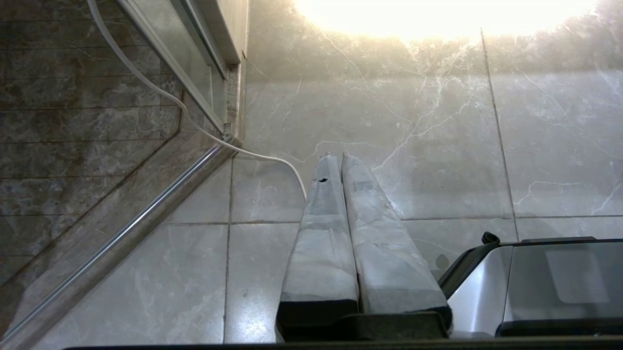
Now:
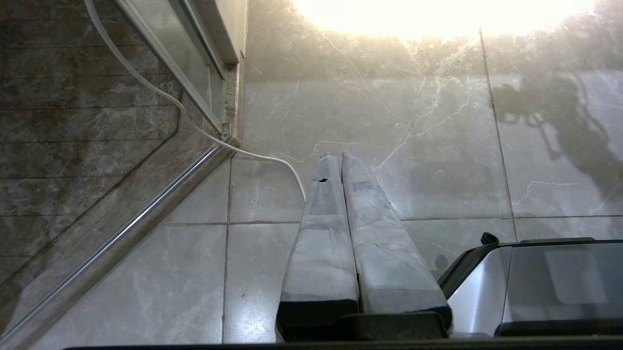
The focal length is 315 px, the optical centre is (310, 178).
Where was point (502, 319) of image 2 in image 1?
[503, 318]
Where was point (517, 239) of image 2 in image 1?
[518, 238]
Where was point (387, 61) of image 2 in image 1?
[388, 61]
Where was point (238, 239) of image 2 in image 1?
[239, 239]
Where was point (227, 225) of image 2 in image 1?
[228, 225]
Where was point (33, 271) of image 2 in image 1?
[36, 270]
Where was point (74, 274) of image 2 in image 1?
[77, 273]
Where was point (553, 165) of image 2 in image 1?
[555, 164]
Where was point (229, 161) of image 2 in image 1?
[231, 161]
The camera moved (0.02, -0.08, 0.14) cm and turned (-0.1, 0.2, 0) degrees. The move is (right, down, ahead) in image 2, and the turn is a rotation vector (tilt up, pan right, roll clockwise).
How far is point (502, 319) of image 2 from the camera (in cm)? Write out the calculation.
Match in image 1: (503, 318)
Lens distortion: small
With the camera's turn undone = (503, 318) rotated by (0.1, -0.2, 0) degrees = (501, 317)
Disparity in y = 317 - 319 = -2 px, too small to triangulate
Depth by eye ≈ 37.2 cm
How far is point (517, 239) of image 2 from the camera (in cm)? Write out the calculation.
Match in image 1: (518, 238)
Lens distortion: small
With the camera's turn undone = (518, 238) rotated by (0.1, -0.2, 0) degrees = (516, 237)
Disparity in y = 237 - 239 = -2 px, too small to triangulate
Depth by eye ≈ 58.7 cm
